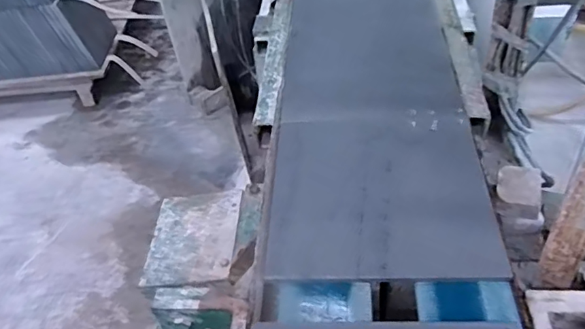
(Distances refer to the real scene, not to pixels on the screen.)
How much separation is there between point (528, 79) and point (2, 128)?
6.742 feet

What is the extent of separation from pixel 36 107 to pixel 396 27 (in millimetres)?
1714

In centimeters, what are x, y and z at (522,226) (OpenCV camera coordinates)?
(36.9, 10.0, 81.8)

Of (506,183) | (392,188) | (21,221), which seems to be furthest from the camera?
(21,221)

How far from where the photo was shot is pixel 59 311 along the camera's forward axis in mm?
1501

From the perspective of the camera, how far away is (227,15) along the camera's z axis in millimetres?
1875

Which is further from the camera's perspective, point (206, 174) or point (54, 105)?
point (54, 105)

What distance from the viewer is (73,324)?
1.47 meters

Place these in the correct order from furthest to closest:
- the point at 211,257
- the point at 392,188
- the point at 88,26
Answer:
the point at 88,26 → the point at 211,257 → the point at 392,188

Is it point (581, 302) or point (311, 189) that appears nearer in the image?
point (581, 302)

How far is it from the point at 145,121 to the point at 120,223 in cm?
53.4

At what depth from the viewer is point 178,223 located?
4.029 ft

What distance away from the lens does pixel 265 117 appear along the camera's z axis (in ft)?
2.94

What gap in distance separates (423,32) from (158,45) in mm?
1698

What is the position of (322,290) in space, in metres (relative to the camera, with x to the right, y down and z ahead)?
(0.039, 0.161, 0.649)

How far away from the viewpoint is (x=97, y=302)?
150.4cm

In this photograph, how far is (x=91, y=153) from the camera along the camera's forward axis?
201.1 cm

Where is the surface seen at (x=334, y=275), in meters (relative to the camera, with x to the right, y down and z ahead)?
(0.053, 0.140, 0.642)

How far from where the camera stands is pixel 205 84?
2.06m

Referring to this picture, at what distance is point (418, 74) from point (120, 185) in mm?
1278

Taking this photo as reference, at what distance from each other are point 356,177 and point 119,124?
1.57 meters

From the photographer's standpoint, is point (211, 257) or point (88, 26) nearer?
point (211, 257)

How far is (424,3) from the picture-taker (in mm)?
1079
